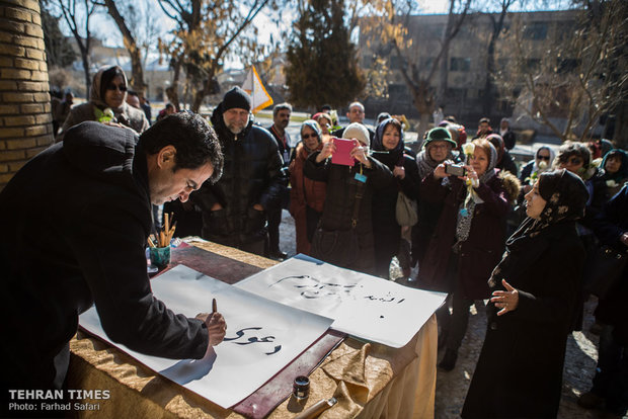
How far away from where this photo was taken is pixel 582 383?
293 cm

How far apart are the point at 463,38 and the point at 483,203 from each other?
3176cm

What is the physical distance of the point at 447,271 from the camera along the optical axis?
314cm

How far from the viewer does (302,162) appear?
4055mm

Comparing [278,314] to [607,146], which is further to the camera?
[607,146]

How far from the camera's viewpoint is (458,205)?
10.1 ft

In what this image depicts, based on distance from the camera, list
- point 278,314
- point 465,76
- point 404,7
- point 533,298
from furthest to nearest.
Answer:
point 465,76 > point 404,7 > point 533,298 > point 278,314

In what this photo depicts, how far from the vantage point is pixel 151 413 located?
1127 millimetres

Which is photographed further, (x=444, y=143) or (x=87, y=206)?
(x=444, y=143)

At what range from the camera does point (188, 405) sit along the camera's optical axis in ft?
3.64

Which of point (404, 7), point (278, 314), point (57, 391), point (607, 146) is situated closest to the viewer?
point (57, 391)

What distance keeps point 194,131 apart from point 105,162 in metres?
0.27

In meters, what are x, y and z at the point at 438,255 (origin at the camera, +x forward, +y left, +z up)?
(3.12, -0.99, -0.37)

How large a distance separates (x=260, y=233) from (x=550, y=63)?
25.9ft

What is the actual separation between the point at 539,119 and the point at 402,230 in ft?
23.4

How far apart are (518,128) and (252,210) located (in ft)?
90.8

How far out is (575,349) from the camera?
11.0 feet

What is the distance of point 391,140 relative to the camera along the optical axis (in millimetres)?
3482

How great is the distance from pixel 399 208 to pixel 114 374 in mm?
2691

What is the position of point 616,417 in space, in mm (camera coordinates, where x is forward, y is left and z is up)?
(2562, -1977, -1361)

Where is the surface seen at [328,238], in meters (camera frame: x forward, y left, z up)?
(3.23, -0.12, -0.24)

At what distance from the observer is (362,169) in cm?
312
